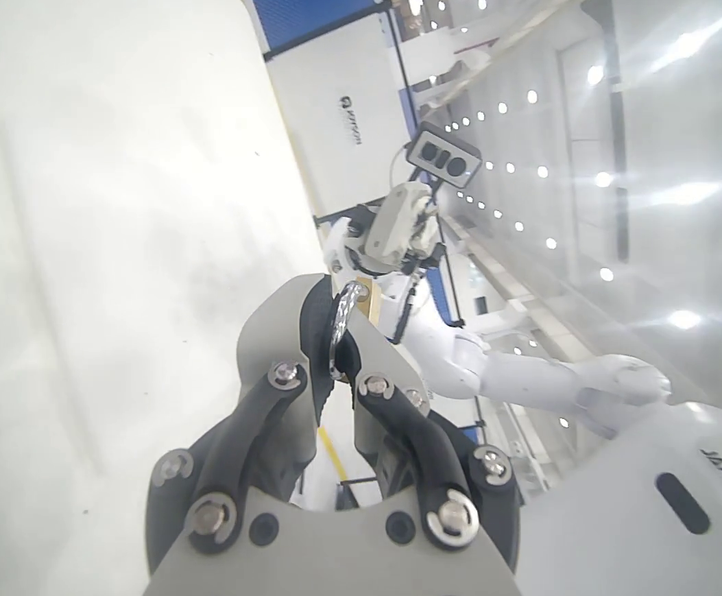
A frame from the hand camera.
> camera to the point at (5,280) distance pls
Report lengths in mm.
136 mm or so.
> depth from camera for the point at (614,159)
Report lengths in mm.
Close to 4257 mm.
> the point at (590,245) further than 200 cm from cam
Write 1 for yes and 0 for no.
1
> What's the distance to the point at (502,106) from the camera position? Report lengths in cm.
It's roughly 604.0 cm from the lens.
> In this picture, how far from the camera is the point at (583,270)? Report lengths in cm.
Around 531.9 cm.
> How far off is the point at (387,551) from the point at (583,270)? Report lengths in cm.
Best guess: 636.2 cm.
